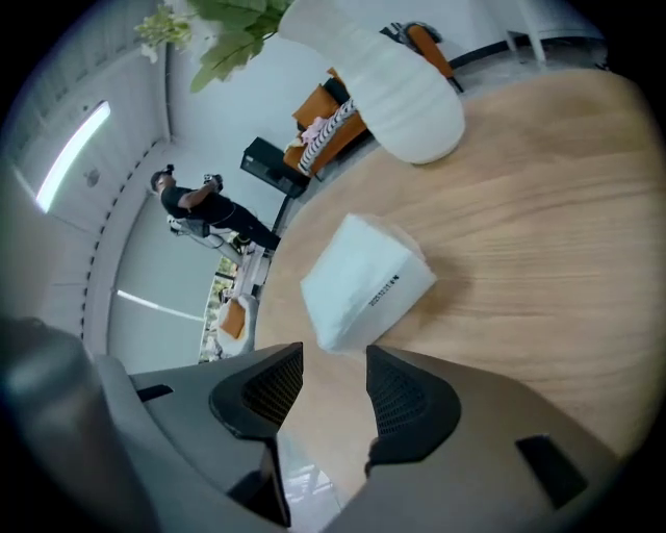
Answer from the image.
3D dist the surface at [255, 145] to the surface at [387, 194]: 2.576 m
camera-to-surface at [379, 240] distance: 0.105 m
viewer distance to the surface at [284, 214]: 2.835 m
